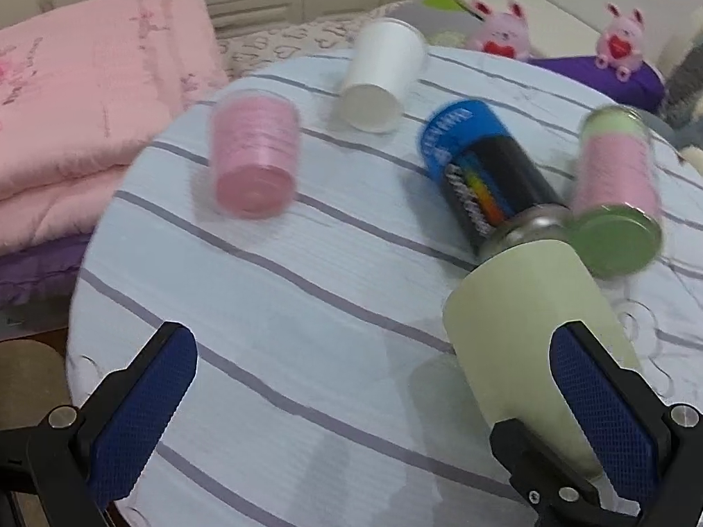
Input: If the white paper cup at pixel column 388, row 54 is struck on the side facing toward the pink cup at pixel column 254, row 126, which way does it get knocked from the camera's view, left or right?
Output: right
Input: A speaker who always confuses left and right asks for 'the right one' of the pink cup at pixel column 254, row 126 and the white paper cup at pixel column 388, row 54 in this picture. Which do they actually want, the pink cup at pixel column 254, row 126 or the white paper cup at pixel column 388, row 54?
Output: the pink cup
